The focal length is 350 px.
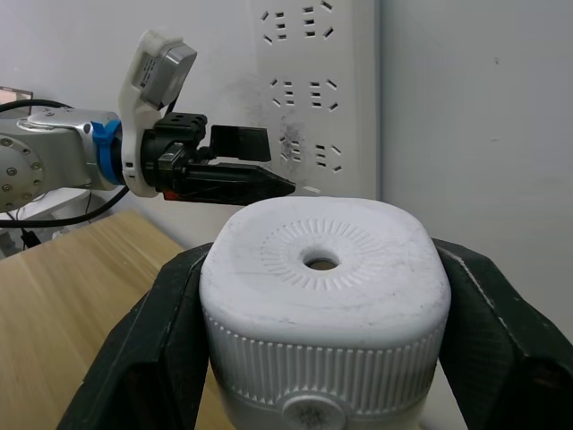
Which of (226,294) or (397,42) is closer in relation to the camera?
(226,294)

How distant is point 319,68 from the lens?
230 millimetres

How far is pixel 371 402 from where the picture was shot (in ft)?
0.220

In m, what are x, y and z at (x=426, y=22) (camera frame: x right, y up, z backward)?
(0.082, 0.112, -0.202)

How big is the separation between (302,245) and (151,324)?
0.040 metres

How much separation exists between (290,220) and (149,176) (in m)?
0.177

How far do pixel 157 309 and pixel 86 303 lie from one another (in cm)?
50.8

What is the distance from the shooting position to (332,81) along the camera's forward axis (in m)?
0.226

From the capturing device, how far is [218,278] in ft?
0.245

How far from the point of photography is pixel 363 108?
8.56 inches

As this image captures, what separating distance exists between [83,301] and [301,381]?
0.526 metres

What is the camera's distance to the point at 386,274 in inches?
2.94

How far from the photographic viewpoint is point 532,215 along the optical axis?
201mm

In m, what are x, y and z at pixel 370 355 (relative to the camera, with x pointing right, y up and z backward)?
(0.015, -0.025, -0.063)

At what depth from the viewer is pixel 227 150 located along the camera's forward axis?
0.960 feet

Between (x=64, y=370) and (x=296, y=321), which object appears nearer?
(x=296, y=321)

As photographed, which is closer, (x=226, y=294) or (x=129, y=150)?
(x=226, y=294)

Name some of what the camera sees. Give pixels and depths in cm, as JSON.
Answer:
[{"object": "heater", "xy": [322, 286], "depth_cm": 7.3}]
